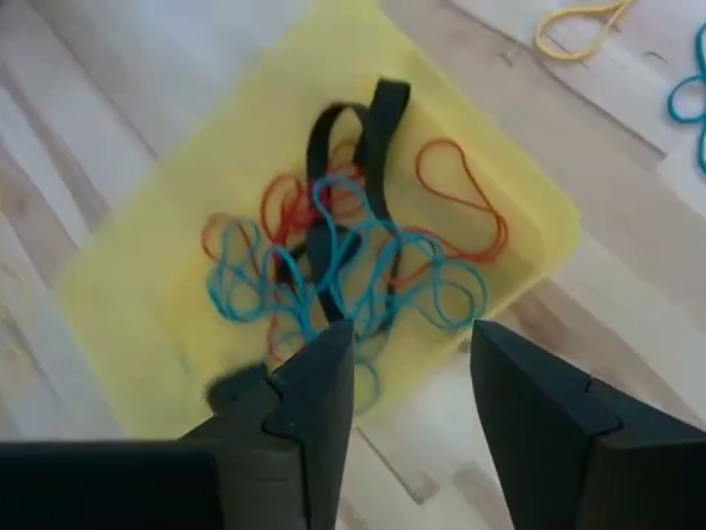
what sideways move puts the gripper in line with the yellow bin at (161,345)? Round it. left 6 inches
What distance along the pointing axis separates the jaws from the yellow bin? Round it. about 8 inches
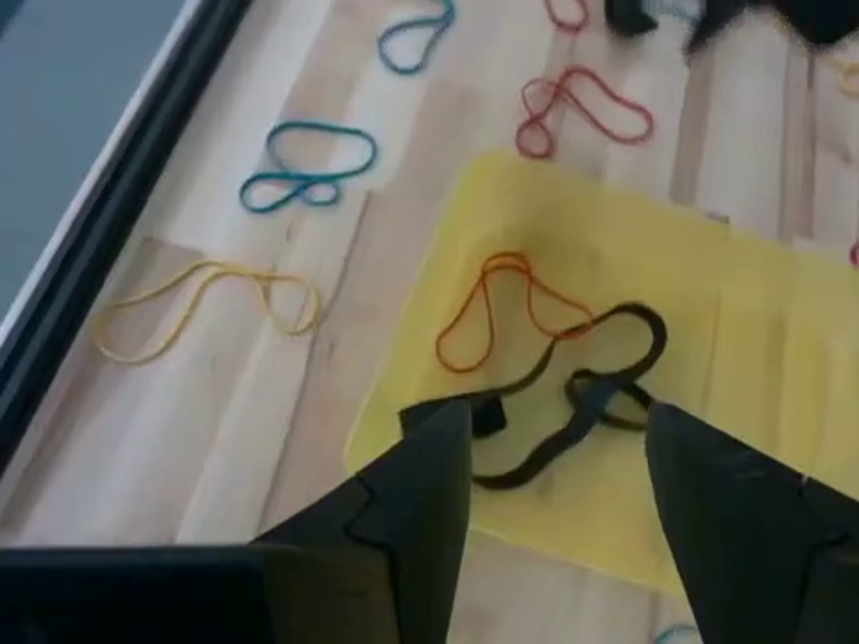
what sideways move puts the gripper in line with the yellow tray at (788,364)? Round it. right 6 inches
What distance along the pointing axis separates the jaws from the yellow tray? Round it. about 9 inches
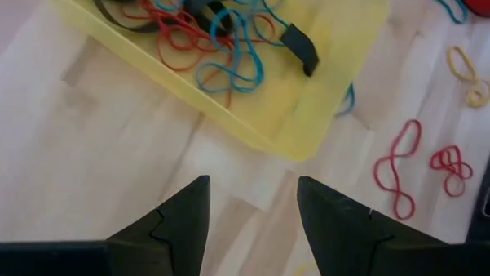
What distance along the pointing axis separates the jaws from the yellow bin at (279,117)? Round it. about 7 inches
